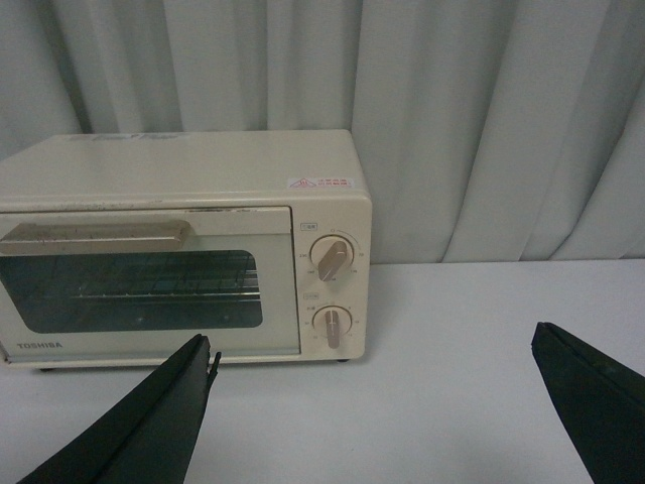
Operator: Horizontal alignment with the handle at (30, 239) requires moving which way, left or right?
Robot: Left.
Operator: Do I correct left or right to get aligned with the toaster oven?
Robot: Left.
Operator: How far does the arm still need to advance before the fingertips are even with the handle at (30, 239)? No need to be exact.
Robot: 0.17 m.
Operator: How far must I push the gripper forward so the fingertips line up with the toaster oven? No need to be exact.
Robot: 0.17 m.
